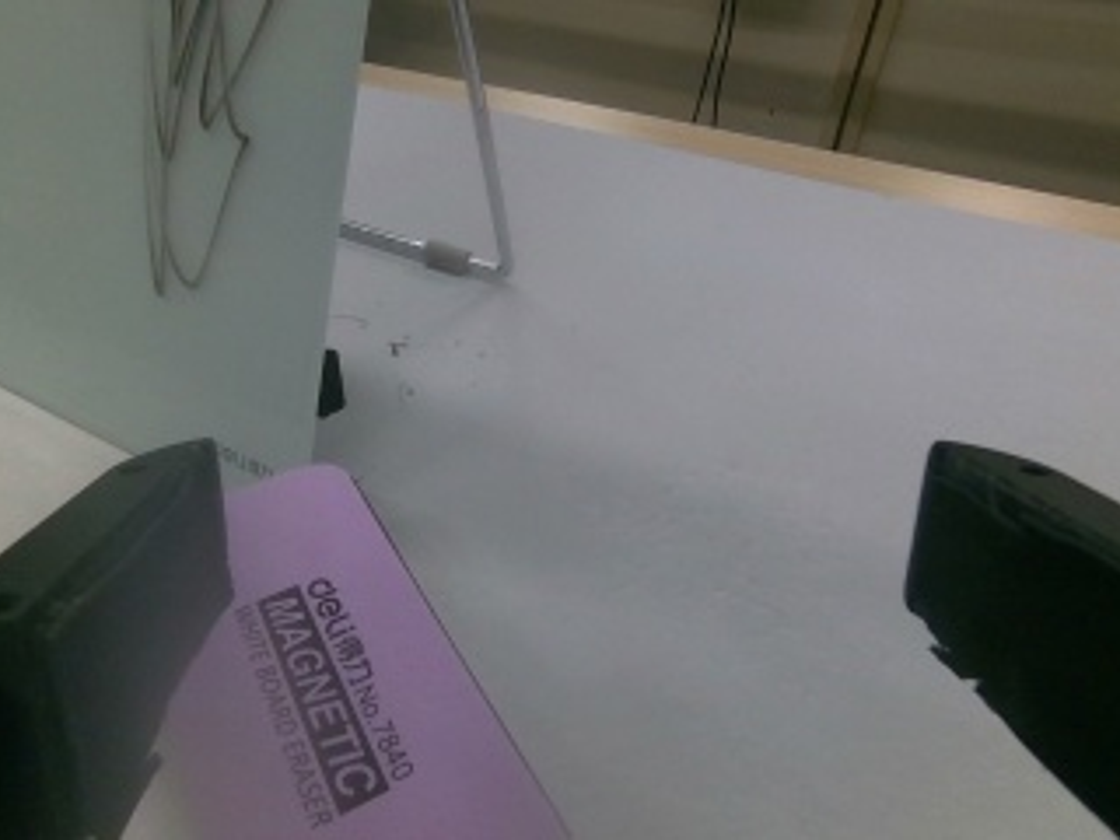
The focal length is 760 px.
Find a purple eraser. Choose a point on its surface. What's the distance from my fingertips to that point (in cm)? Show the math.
Where the fingertips would meet: pixel (556, 463), depth ≈ 11.2 cm
Purple eraser: pixel (334, 740), depth ≈ 12.7 cm
Forward = object depth − fingertip depth = 12.7 − 11.2 = 1.5 cm
Right of the fingertips ≈ -3.6 cm
Down from the fingertips ≈ 4.7 cm
Total distance = √(forward² + right² + down²) = √(1.5² + (-3.6)² + 4.7²) = 6.1 cm
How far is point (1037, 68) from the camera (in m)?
1.148
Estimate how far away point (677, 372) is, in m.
0.255
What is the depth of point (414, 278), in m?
0.302
